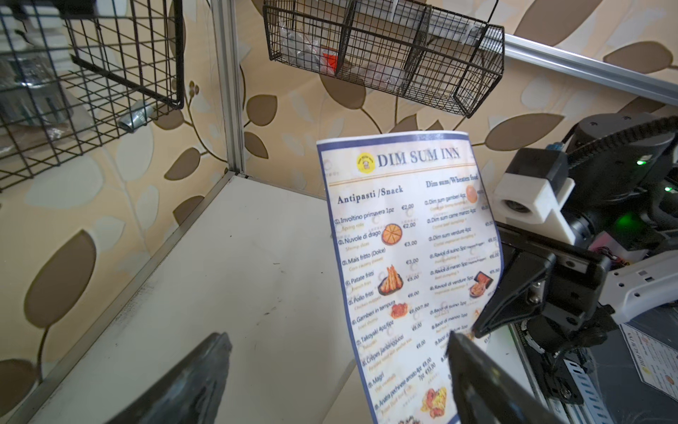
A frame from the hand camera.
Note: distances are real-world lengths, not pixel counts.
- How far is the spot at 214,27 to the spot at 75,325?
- I get 54.1 cm.
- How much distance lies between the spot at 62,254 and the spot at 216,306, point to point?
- Approximately 20.4 cm.
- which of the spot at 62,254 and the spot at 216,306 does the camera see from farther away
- The spot at 216,306 is further away.
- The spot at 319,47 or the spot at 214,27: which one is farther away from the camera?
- I'd go with the spot at 214,27.
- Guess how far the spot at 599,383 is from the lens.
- Around 44.8 cm.
